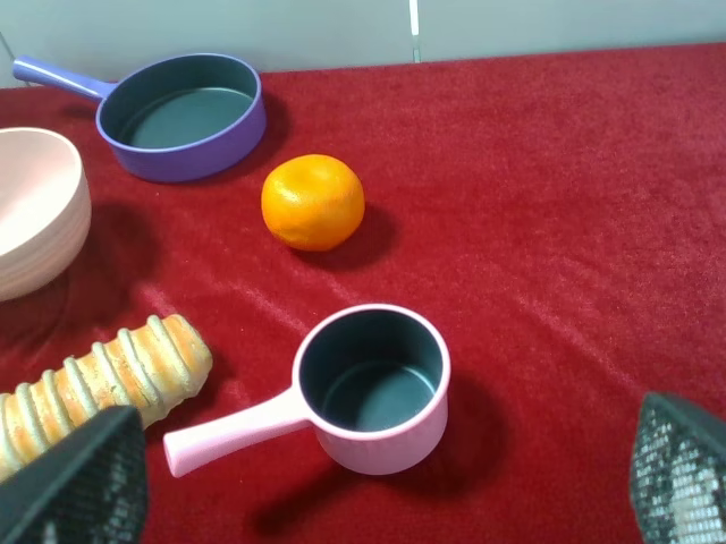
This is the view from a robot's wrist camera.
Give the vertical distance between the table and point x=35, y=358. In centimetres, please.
0.0

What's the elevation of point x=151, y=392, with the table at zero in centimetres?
2.8

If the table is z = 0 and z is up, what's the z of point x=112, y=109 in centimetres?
2.5

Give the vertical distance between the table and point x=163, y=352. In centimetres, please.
3.4

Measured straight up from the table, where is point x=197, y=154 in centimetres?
2.7

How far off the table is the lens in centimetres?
36.9

